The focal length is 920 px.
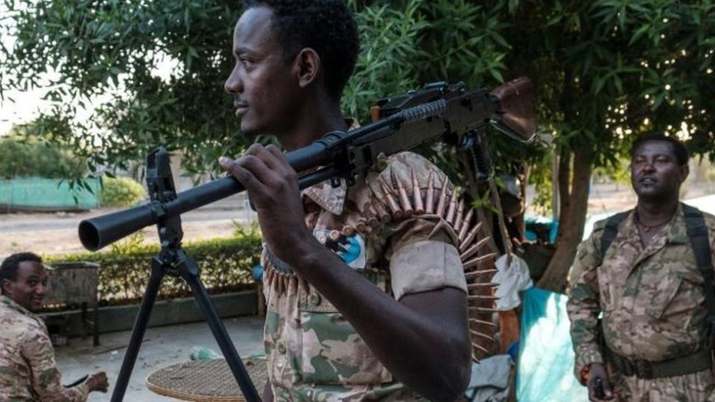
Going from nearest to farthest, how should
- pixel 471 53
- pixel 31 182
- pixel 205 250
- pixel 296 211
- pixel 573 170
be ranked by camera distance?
pixel 296 211 → pixel 471 53 → pixel 573 170 → pixel 205 250 → pixel 31 182

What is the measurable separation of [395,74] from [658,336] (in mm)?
1658

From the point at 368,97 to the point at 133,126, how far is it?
5.90ft

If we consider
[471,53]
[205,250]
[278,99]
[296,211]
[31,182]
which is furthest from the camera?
[31,182]

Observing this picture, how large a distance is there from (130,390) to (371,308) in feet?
22.9

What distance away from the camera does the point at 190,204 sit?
1.28 m

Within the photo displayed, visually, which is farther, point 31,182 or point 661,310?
point 31,182

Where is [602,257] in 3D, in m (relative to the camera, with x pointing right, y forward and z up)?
(1.10, 4.11, -0.26)

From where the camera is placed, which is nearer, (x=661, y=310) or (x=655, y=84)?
(x=661, y=310)

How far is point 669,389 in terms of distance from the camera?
3.81 metres

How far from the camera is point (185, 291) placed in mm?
10742

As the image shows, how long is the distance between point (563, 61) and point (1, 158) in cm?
1277

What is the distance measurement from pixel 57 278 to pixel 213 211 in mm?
18696

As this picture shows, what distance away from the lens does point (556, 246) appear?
7562 mm

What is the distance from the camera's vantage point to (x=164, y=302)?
34.5ft

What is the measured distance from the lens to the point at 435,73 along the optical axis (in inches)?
187

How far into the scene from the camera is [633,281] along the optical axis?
3.95 m

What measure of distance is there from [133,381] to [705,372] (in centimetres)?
567

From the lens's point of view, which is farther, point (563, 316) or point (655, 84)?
point (563, 316)

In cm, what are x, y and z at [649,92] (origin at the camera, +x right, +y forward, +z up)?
(150, 470, 55)

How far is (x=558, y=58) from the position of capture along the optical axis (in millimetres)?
5875

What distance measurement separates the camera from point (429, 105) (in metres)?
1.88

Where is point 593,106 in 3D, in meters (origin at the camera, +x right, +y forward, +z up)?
(1.35, 5.25, 0.54)
